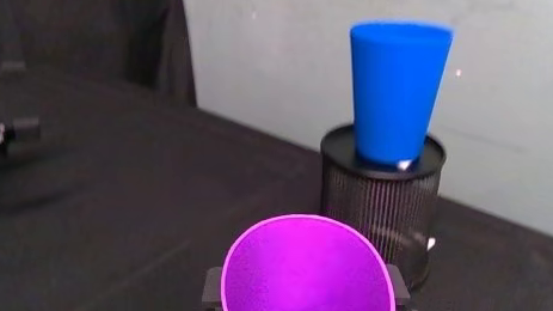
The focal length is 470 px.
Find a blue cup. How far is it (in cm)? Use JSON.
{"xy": [397, 58], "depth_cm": 27.1}
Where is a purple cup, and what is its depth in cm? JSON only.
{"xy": [307, 288], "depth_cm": 17.1}
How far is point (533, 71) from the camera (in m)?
0.61
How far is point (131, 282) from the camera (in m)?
0.34
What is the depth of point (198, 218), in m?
0.41
